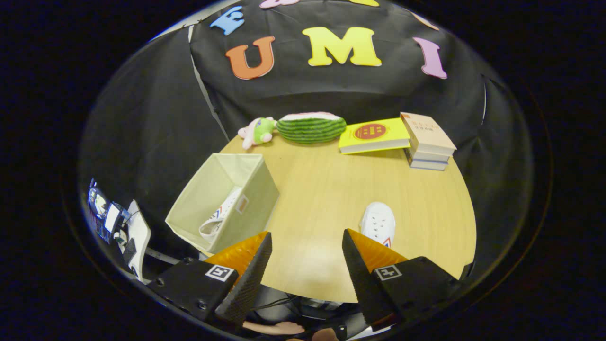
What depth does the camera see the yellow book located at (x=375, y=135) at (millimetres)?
514 mm
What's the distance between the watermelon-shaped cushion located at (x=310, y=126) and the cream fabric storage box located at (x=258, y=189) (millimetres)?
344 mm
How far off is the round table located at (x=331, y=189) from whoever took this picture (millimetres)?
468 mm
